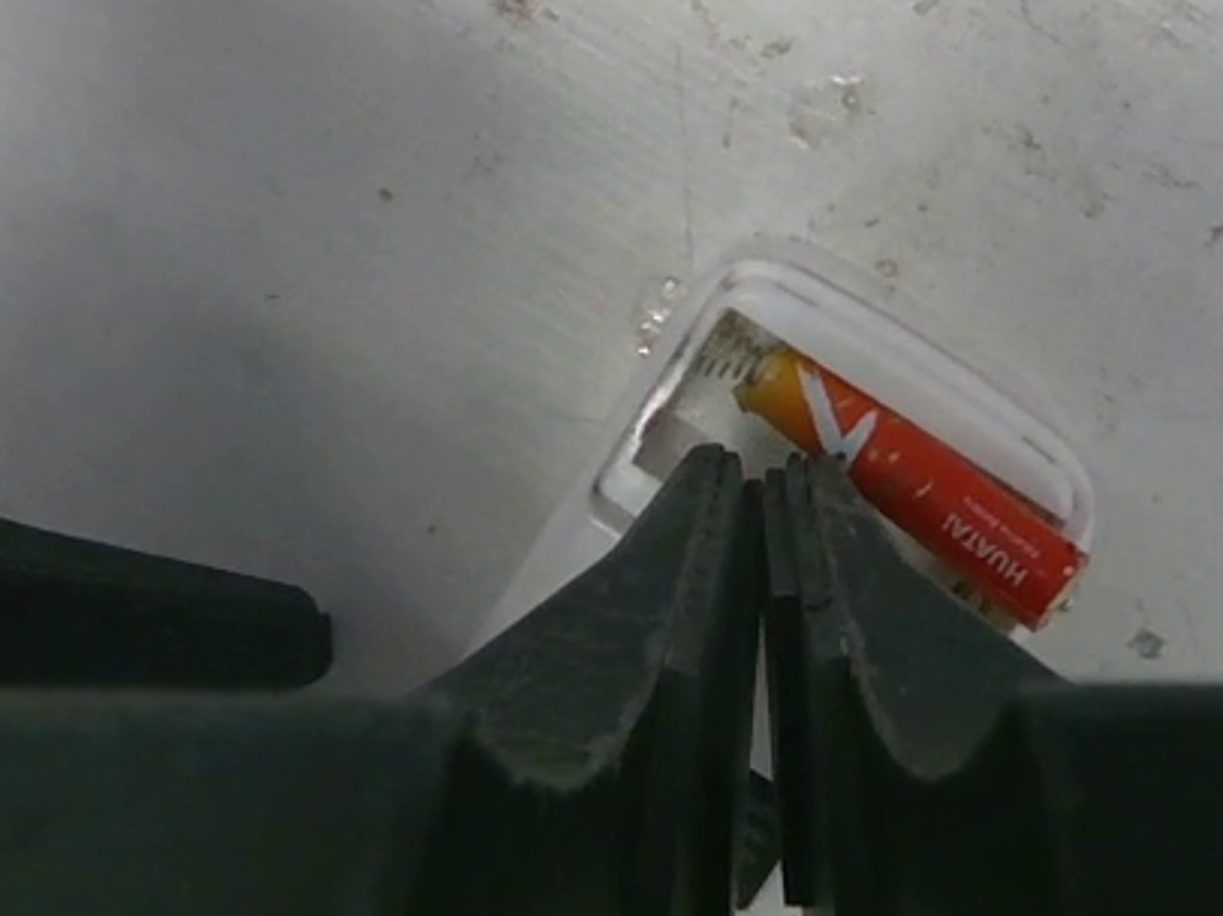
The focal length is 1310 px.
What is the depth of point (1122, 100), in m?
0.149
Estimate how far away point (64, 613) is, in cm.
14.5
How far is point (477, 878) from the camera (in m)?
0.042
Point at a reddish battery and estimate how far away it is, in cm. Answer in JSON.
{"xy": [962, 513], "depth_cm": 14.4}
